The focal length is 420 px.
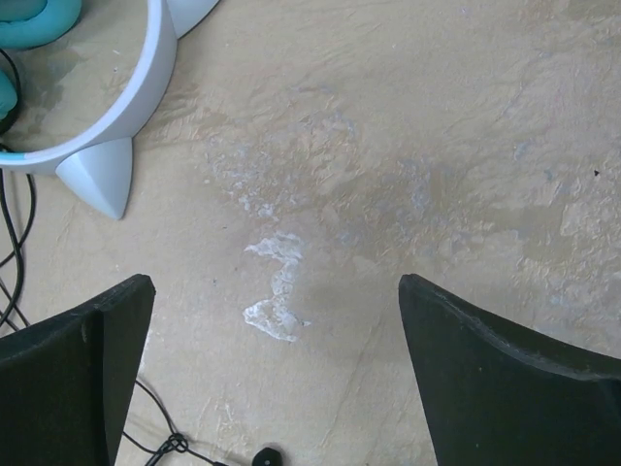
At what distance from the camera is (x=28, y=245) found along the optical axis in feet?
0.89

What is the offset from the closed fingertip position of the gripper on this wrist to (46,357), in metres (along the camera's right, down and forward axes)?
(-0.039, 0.007, -0.071)

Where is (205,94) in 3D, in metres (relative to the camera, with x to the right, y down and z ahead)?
(-0.066, -0.087, 0.261)

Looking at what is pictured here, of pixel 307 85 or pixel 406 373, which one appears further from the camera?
pixel 307 85

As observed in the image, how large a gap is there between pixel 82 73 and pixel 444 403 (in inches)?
11.88

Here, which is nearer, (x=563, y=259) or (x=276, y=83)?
(x=563, y=259)

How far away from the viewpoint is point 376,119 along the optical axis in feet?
0.78

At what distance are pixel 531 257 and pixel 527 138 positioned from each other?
0.198 feet

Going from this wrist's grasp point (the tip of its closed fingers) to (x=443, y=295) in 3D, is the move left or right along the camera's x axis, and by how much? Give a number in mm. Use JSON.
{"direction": "right", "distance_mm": 50}

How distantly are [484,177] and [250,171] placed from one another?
0.414 feet

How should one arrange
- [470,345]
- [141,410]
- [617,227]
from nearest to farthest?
[470,345], [617,227], [141,410]

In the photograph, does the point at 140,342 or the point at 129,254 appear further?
the point at 129,254

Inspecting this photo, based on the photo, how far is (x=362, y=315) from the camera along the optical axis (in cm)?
22.2

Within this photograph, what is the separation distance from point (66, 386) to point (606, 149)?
0.24m

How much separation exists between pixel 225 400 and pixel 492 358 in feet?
0.58

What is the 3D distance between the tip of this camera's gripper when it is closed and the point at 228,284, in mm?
96

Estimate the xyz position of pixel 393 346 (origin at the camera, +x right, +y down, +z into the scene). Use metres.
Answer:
(0.042, 0.057, 0.216)

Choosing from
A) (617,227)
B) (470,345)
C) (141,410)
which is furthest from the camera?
(141,410)

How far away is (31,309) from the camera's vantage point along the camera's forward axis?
0.26 metres

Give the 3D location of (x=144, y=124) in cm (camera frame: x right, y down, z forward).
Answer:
(-10.7, -7.0, 26.5)

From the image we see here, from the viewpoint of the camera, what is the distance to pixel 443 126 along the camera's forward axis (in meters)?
0.23

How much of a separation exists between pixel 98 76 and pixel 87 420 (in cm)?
25.7

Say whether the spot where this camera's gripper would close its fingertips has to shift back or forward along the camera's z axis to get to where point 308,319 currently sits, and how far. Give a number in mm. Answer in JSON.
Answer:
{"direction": "forward", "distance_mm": 78}

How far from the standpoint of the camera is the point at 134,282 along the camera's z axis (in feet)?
0.42

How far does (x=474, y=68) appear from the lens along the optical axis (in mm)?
231

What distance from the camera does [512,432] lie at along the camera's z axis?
81mm

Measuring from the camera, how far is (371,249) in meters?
0.23
